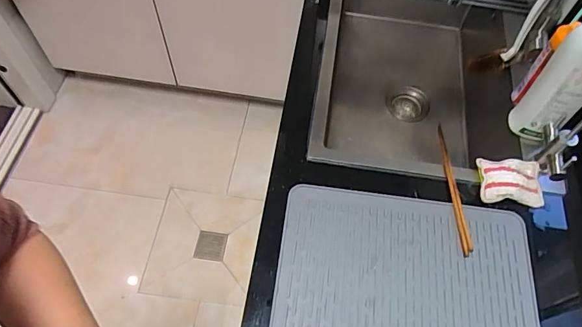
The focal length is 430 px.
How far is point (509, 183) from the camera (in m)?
0.736
